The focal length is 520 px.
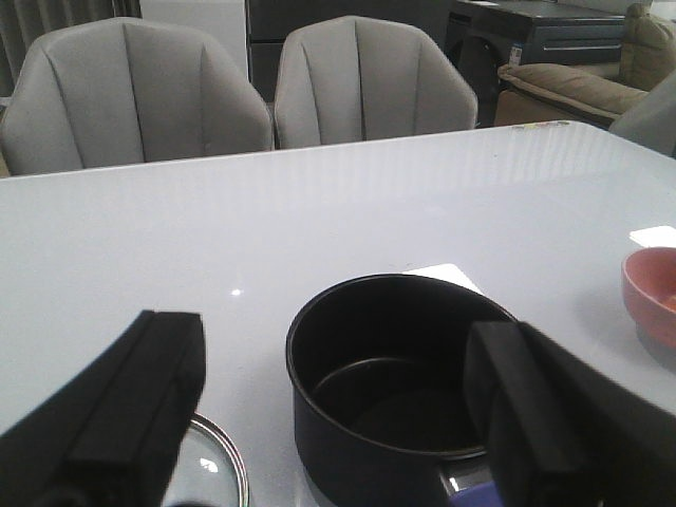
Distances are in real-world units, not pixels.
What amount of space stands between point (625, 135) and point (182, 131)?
2.895 ft

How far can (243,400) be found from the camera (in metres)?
0.416

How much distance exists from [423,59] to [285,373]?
94.8 cm

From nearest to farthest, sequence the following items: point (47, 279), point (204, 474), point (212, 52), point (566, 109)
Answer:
point (204, 474)
point (47, 279)
point (212, 52)
point (566, 109)

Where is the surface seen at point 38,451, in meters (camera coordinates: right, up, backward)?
(-0.040, -0.029, -0.069)

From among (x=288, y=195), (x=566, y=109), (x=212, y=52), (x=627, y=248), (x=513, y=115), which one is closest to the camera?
(x=627, y=248)

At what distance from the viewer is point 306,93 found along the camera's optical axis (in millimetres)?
1133

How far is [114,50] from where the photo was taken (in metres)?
1.022

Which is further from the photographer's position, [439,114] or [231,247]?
[439,114]

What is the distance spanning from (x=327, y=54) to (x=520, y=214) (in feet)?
2.119

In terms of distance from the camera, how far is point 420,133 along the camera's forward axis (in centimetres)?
123.6

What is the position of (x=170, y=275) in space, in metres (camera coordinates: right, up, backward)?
(-0.184, -0.049, -0.566)

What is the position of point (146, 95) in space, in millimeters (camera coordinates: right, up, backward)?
(-390, 272, -1054)

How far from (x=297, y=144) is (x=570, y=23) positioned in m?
1.327

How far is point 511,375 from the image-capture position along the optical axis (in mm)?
92

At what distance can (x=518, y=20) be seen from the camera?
1.915m

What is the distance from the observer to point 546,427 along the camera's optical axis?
81 millimetres

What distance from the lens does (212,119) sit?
1065 millimetres

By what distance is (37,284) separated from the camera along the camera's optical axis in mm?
544

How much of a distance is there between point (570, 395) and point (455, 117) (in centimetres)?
116.7

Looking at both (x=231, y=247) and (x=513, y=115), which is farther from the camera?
(x=513, y=115)

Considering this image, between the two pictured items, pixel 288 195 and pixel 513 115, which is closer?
pixel 288 195

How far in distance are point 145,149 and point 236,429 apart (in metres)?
0.831
